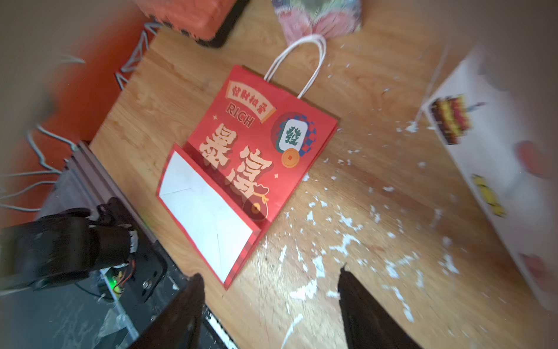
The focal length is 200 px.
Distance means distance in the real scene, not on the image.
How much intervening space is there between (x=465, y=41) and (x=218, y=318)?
1.527 ft

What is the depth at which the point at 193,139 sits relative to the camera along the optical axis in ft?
1.153

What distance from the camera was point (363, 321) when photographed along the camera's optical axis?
75 millimetres

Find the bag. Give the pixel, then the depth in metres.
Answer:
(255, 144), 0.306 metres

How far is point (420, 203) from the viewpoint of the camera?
0.232m

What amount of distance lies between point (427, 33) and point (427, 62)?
0.131ft

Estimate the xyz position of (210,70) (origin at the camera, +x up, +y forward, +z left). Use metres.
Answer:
(0.189, 0.378, 0.135)

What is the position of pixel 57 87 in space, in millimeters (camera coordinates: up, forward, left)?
(174, 405, 479)

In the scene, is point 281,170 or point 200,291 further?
point 281,170

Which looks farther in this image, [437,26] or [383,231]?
[437,26]

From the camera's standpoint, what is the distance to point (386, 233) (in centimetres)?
23.7

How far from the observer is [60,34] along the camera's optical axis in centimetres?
37.4

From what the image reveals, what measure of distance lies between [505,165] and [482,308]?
0.434 feet

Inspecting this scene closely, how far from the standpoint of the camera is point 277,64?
12.94 inches

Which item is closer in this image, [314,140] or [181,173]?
[314,140]

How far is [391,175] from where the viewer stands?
0.246 m

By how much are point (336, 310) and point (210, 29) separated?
447 mm

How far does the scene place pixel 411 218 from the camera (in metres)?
0.232
